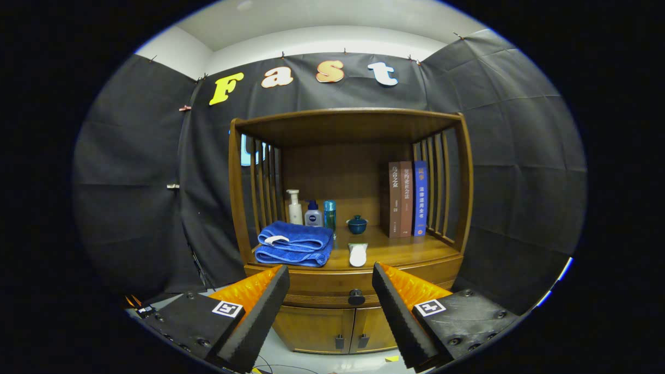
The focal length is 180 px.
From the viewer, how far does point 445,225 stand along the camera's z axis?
1.392ft

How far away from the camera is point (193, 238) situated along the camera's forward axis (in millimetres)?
933

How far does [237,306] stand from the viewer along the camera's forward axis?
0.06 metres

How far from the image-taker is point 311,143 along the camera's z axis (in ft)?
2.05

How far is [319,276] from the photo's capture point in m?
0.34

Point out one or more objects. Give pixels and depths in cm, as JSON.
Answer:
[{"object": "brown wooden cabinet", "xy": [352, 197], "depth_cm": 68.6}, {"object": "bench", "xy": [409, 251], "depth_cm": 40.5}]

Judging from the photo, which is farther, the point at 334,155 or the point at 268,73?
the point at 268,73

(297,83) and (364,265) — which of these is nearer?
(364,265)

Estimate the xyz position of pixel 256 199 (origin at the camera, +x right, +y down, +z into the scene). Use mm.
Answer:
(-209, 38, 457)

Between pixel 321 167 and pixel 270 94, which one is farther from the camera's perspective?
pixel 270 94

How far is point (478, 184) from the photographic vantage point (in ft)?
2.35

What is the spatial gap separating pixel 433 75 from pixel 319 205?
1387mm

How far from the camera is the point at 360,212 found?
27.04 inches

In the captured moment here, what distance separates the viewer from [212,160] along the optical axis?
989 millimetres

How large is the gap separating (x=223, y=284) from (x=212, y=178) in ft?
3.11

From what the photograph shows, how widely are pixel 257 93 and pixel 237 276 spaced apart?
1.54 m

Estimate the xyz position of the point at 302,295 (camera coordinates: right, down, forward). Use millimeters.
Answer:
(-71, 296, 345)

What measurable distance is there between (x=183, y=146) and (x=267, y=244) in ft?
4.05
